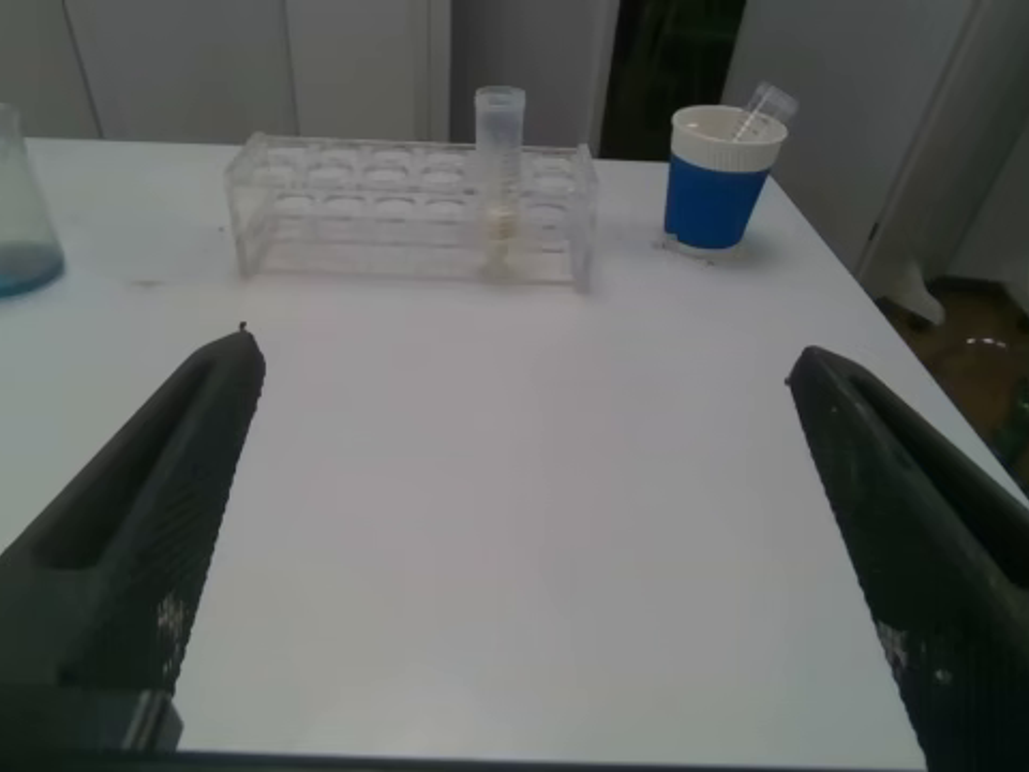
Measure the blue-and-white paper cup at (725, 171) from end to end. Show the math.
Actual span ≈ 10.2 cm
Endpoints: (720, 248), (730, 107)
Span in pixels = √((730 − 720)² + (248 − 107)²) = 141 px
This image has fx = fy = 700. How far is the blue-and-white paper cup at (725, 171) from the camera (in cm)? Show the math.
Depth = focal length × actual span / span in pixels = 700 × 10.2 / 141 = 50.6 cm
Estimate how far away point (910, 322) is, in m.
1.734
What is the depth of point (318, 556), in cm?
30.3
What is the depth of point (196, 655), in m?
0.266
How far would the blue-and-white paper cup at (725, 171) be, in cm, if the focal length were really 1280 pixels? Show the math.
Depth = focal length × actual span / span in pixels = 1280 × 10.2 / 141 = 92.6 cm
